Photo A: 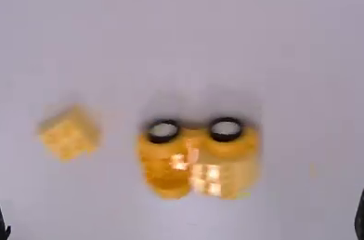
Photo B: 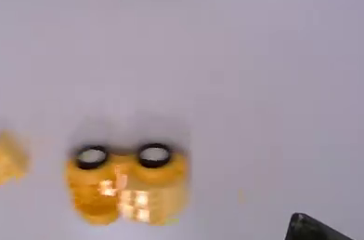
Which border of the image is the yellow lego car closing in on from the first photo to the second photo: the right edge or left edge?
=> left edge
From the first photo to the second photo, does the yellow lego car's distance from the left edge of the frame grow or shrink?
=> shrink
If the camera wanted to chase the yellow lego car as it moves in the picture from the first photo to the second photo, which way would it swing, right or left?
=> left
